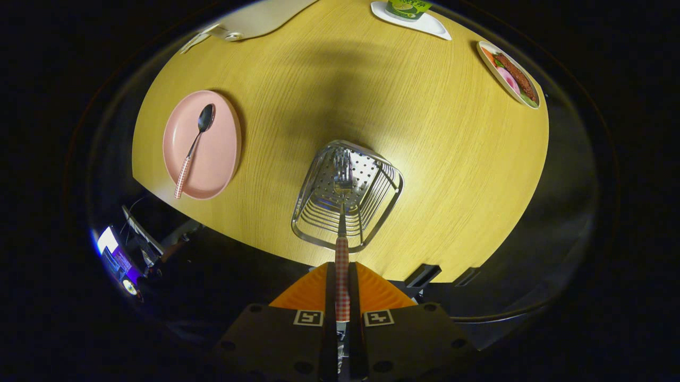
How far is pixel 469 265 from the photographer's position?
1.017ft

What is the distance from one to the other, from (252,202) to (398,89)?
0.962ft

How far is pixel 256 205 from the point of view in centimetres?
26.0

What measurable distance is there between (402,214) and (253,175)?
0.239 m

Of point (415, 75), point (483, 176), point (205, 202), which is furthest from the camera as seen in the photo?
point (205, 202)

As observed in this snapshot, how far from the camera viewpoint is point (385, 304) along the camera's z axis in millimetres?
77

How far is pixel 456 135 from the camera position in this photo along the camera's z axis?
7.81 inches

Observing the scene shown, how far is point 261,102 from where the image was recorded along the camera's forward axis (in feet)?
0.623

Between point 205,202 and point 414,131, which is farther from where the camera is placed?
point 205,202

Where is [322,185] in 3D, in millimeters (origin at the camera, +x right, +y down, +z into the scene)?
(-29, -19, 230)

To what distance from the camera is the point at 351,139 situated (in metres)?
0.213

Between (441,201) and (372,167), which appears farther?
(441,201)

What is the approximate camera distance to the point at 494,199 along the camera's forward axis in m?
0.235

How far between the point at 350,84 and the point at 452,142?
0.553ft

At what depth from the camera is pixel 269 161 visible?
229 millimetres

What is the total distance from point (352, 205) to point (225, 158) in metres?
0.214

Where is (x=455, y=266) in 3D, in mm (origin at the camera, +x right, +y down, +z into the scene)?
(254, 181, 312)
